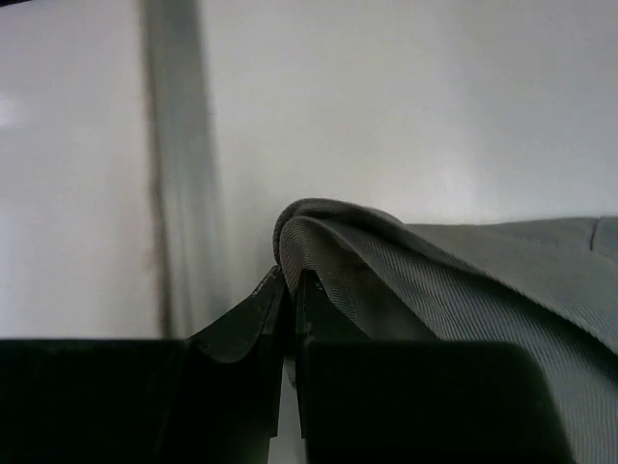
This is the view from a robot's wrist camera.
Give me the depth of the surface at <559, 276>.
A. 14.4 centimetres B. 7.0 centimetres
A. 14.4 centimetres
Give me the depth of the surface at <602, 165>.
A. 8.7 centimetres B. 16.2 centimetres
B. 16.2 centimetres
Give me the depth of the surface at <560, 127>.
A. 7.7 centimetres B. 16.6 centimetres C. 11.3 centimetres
B. 16.6 centimetres
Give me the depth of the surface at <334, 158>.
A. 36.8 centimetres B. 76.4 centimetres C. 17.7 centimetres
C. 17.7 centimetres
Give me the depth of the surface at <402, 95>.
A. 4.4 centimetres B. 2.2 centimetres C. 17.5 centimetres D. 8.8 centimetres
C. 17.5 centimetres
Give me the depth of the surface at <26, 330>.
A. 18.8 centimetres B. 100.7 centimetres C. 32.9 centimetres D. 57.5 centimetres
A. 18.8 centimetres
